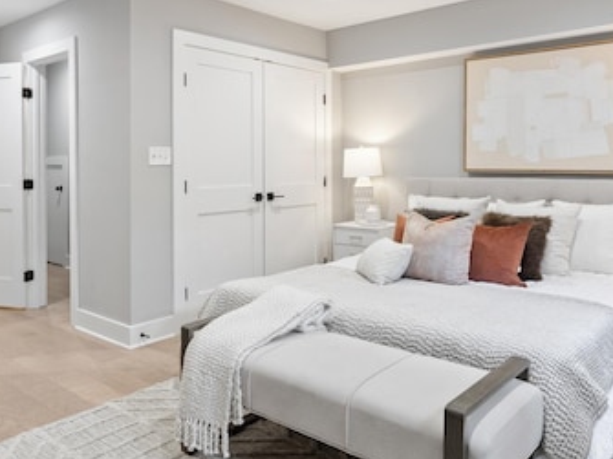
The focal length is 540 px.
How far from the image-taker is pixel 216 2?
4.08 metres

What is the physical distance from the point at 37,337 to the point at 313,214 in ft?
7.83

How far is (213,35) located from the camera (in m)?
4.07

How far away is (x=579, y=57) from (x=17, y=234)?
4651 millimetres

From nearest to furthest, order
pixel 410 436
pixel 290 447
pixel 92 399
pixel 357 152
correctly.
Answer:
pixel 410 436 < pixel 290 447 < pixel 92 399 < pixel 357 152

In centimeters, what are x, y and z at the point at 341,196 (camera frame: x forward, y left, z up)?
(531, -35, 34)

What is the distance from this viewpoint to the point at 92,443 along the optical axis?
8.32 ft

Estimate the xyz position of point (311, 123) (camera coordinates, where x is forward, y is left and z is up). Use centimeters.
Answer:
(493, -6, 98)

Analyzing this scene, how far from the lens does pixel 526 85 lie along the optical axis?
3875 millimetres

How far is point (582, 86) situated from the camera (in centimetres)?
360

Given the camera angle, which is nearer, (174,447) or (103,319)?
(174,447)

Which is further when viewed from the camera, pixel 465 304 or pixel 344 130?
pixel 344 130

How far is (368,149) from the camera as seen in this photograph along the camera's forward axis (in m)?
4.84

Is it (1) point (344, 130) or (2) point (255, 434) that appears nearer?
(2) point (255, 434)

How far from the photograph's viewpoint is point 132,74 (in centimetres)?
361

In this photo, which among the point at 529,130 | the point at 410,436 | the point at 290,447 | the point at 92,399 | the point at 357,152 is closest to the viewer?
the point at 410,436

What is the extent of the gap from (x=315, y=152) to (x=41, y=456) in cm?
329

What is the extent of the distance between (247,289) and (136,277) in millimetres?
1273

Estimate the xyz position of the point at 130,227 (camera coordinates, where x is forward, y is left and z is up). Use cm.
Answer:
(372, 116, 3)

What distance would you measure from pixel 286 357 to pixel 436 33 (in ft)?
10.3

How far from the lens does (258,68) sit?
4.41 metres

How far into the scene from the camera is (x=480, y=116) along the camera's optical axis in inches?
164

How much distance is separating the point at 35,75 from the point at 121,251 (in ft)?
6.71
